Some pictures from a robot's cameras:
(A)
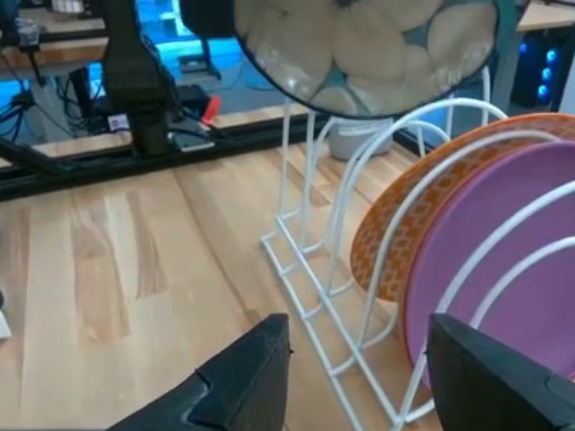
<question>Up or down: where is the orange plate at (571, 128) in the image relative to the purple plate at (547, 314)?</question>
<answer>Up.</answer>
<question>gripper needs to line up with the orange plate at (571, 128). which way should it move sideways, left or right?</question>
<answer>Right.</answer>
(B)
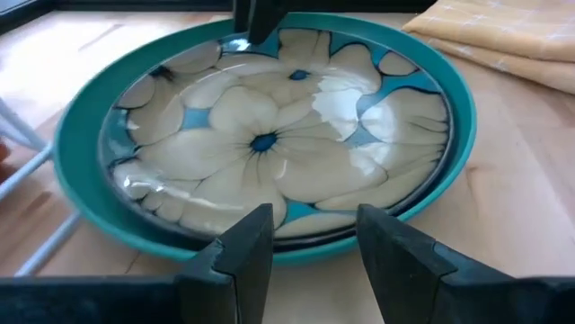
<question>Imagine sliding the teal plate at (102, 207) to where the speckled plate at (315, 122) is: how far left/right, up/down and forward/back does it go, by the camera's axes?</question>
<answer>10.3 centimetres to the right; 4.8 centimetres up; 6.3 centimetres forward.</answer>
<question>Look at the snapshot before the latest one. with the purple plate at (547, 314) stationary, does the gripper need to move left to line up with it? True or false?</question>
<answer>False.</answer>
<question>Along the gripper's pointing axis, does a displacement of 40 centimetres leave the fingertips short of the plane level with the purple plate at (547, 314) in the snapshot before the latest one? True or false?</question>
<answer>False.</answer>
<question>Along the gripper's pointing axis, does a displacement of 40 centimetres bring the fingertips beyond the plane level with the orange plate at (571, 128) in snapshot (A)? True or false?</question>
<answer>True.</answer>
